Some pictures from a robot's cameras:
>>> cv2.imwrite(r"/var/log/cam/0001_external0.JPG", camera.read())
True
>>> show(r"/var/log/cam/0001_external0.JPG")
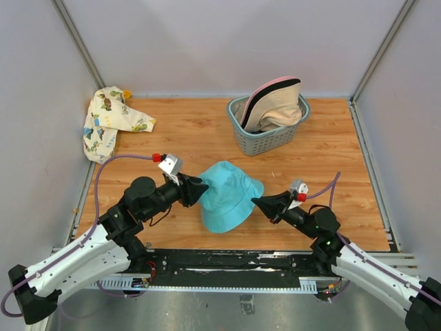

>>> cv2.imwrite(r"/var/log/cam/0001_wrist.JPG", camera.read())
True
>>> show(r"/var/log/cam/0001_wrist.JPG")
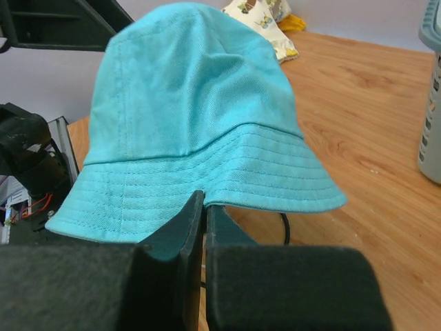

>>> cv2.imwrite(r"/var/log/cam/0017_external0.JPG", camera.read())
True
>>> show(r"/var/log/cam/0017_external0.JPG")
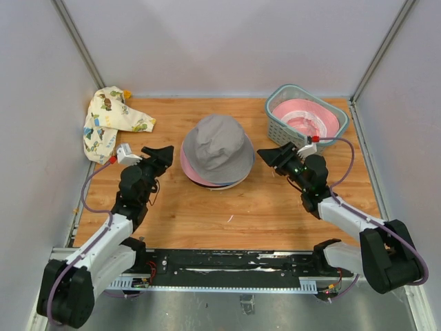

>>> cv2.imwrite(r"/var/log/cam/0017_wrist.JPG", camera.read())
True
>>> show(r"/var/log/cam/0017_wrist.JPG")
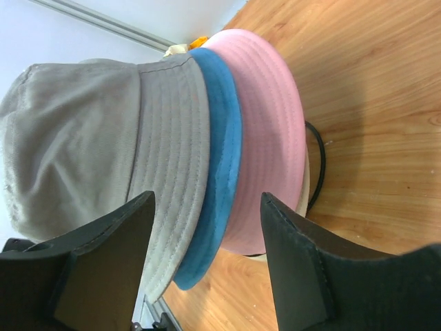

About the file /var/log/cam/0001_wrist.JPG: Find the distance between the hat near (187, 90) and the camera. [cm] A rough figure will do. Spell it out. sixteen centimetres
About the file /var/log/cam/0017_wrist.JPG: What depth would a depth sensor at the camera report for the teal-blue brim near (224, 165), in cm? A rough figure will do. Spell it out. nineteen centimetres
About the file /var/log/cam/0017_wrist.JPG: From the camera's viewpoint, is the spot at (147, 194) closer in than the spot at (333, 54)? yep
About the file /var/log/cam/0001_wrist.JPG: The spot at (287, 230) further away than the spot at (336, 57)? nope
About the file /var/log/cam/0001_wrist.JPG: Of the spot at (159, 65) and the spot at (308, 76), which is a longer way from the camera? the spot at (308, 76)
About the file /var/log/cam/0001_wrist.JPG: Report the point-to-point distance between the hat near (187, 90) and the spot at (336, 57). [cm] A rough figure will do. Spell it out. fifty-eight centimetres
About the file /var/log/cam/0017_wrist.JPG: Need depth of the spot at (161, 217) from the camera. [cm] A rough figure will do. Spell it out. eighteen centimetres
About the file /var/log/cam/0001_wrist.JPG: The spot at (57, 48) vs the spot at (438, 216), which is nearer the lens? the spot at (57, 48)
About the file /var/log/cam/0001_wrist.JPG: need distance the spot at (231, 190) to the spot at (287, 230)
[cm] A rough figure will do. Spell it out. twenty-one centimetres
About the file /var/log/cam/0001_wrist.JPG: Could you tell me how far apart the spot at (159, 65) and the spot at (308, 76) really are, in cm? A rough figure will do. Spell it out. forty-nine centimetres
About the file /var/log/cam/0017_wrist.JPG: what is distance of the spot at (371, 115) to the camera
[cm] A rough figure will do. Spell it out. twenty-six centimetres
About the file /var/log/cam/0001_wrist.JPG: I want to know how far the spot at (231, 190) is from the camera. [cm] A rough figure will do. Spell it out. twelve centimetres
